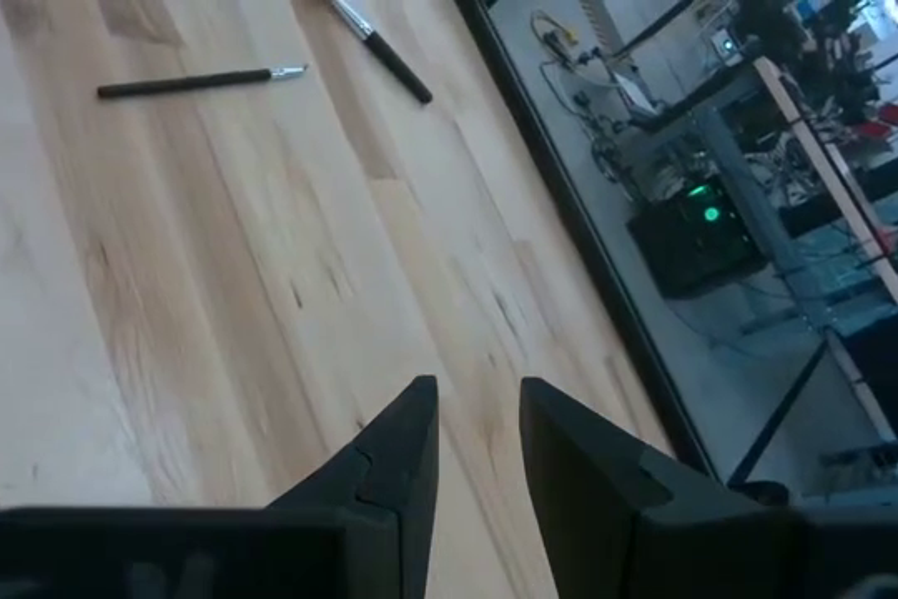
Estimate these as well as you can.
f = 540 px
| the black handle @ (x=376, y=42) along-axis offset from the fingertips | 15 inches |
| in-plane offset from the tool axis to the black handle @ (x=376, y=42) | left: 2 inches, then up: 4 inches |
